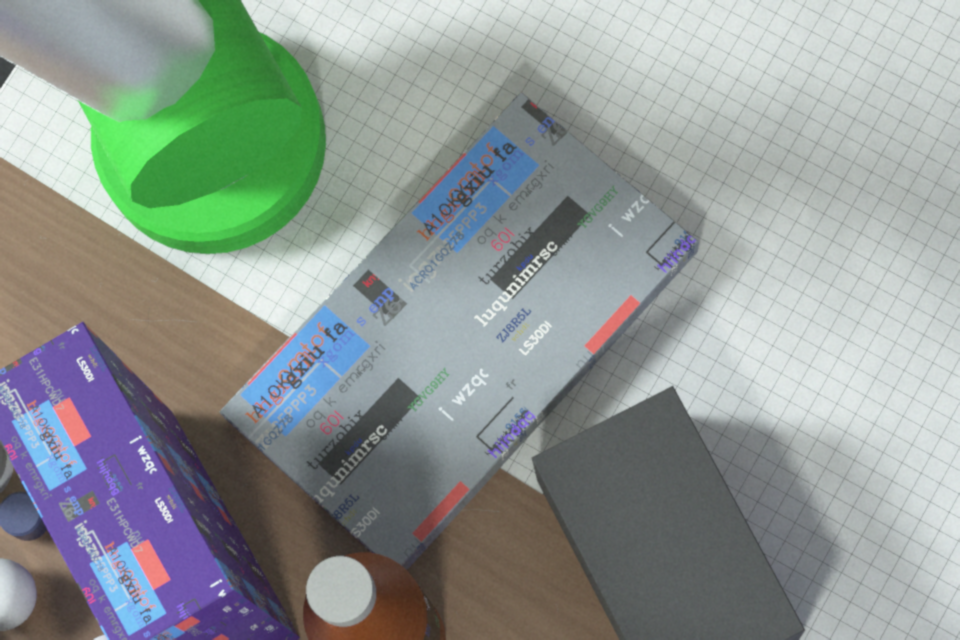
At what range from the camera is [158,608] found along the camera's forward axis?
1.05m

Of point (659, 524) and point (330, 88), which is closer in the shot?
point (659, 524)

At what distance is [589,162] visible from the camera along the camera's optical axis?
1.29 meters

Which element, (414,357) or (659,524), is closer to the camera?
(659,524)

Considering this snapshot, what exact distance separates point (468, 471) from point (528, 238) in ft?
0.45

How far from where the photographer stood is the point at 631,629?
117.1cm

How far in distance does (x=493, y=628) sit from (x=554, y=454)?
0.12 metres

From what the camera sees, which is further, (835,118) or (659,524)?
(835,118)

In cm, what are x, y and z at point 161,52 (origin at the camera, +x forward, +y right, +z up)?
(109.8, -15.4, 12.9)

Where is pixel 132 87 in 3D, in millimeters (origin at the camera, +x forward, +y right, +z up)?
(1104, -169, 113)

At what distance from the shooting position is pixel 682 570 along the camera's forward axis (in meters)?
1.18

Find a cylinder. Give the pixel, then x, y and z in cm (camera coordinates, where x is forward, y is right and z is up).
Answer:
(21,517), at (126.2, -25.5, -11.0)

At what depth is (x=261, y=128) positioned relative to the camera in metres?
1.19

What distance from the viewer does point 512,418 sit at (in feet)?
4.12

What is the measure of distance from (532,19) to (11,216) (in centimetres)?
32.6

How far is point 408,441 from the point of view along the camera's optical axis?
49.41 inches

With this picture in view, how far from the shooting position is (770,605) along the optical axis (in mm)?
1169

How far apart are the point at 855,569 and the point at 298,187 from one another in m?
0.38
